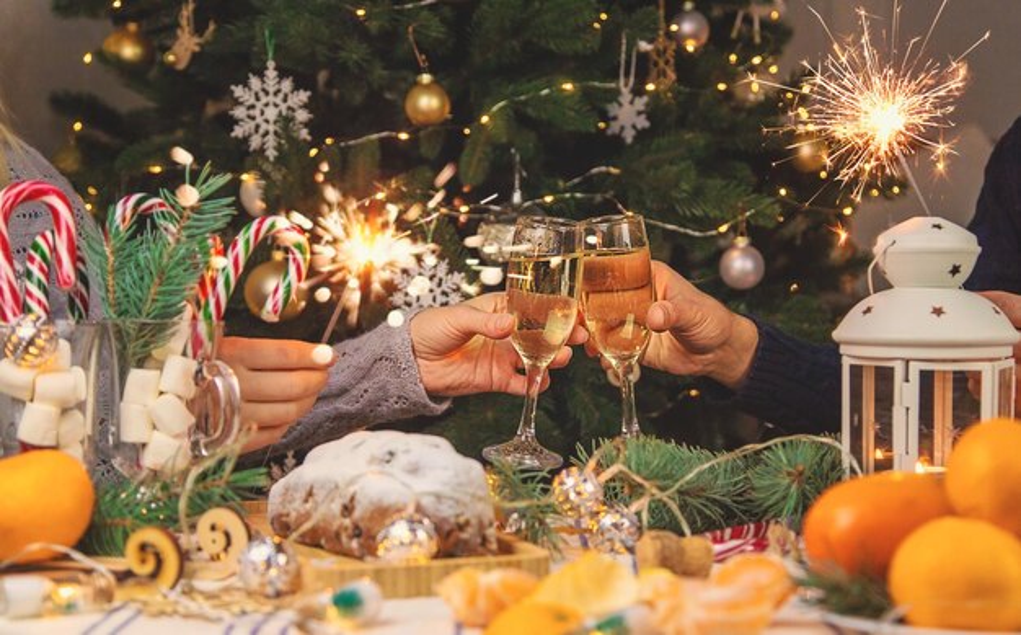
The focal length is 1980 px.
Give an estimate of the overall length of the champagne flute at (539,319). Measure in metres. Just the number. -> 0.2
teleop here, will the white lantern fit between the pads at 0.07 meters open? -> no
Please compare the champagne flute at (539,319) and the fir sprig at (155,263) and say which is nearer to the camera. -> fir sprig
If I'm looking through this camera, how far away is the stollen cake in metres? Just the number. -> 1.2
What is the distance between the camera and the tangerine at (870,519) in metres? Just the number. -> 1.1
